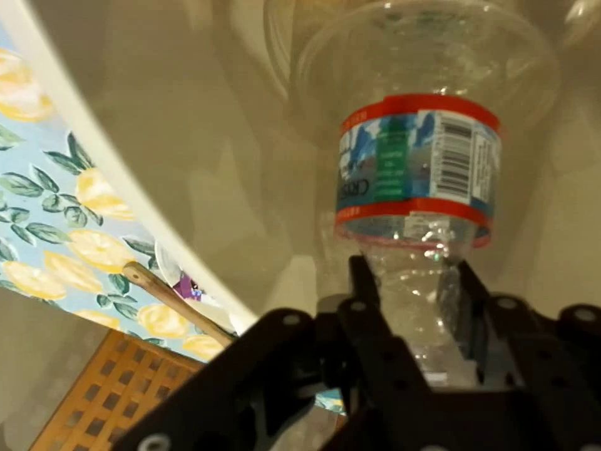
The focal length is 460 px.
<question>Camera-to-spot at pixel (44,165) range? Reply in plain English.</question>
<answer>Approximately 45.5cm.</answer>
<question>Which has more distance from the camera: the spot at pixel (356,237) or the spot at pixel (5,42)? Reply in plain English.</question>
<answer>My answer is the spot at pixel (5,42).</answer>
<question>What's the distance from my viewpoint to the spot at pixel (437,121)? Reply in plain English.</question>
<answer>It's 14.4cm away.</answer>
